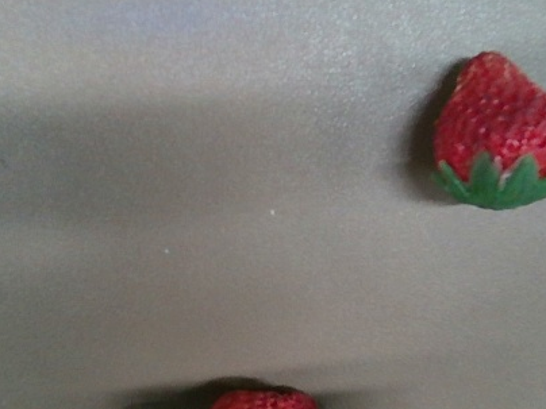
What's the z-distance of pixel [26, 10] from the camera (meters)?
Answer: Roughly 0.124m.
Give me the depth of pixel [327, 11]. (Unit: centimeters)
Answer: Its depth is about 13.0cm.
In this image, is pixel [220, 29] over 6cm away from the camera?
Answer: yes
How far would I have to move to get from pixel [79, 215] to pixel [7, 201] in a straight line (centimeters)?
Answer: I get 1.8cm.
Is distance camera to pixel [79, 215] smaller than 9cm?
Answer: no
